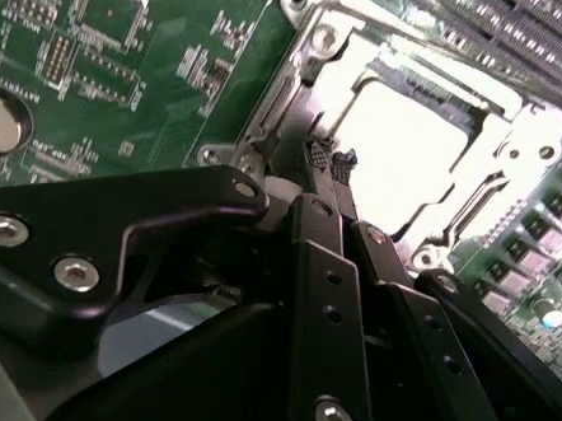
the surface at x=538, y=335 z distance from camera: 20.2cm
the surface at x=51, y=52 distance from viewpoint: 15.0cm
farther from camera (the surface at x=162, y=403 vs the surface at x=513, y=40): The surface at x=513, y=40
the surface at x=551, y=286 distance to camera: 19.0cm
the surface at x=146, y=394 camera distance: 6.6cm
